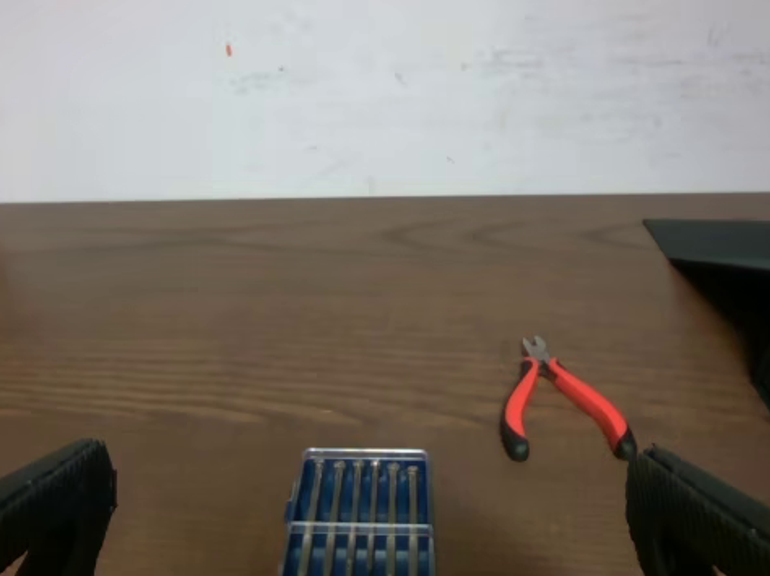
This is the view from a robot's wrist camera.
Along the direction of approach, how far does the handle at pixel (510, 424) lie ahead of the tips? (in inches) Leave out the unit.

6.5

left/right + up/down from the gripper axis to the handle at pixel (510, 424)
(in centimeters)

7.9 right, 13.2 down

